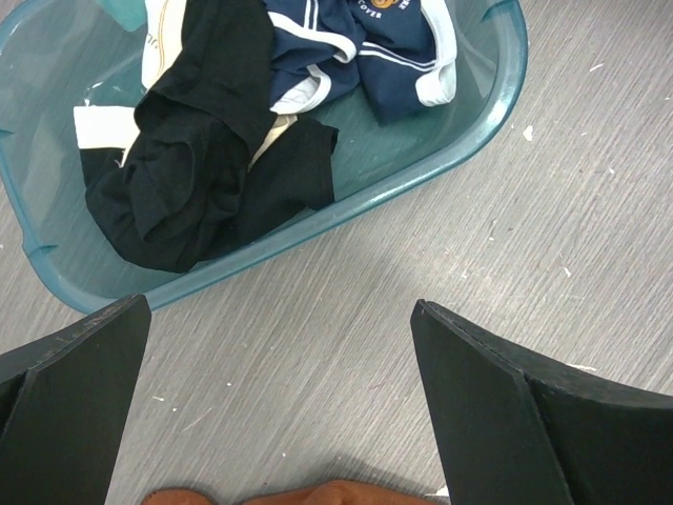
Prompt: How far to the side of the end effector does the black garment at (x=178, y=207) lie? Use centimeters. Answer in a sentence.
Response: The sideways correction needed to align the end effector with the black garment at (x=178, y=207) is 6 centimeters left.

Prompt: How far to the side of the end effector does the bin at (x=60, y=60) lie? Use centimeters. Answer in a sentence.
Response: The sideways correction needed to align the end effector with the bin at (x=60, y=60) is 18 centimeters left.

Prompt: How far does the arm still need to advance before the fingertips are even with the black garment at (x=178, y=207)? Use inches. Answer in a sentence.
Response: The approach-axis offset between the TCP and the black garment at (x=178, y=207) is 5 inches.

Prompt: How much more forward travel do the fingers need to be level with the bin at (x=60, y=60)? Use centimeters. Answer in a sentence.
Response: In the pointing direction, the distance still to close between the jaws and the bin at (x=60, y=60) is 28 centimeters.

